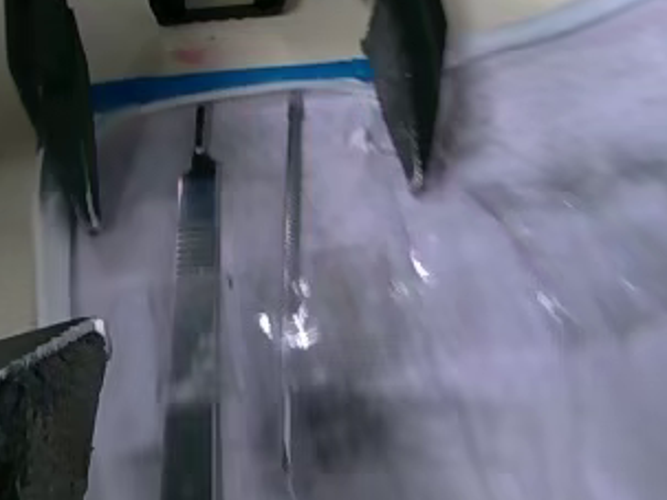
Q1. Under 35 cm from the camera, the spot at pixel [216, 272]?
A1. yes

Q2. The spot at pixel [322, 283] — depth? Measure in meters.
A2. ~0.187 m

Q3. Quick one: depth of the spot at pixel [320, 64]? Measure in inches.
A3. ~9.1 in

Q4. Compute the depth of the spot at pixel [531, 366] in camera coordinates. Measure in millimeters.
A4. ~174 mm

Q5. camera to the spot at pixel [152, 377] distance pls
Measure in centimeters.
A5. ~17.2 cm

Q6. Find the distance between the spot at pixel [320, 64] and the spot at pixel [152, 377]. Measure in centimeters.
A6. ~10.2 cm

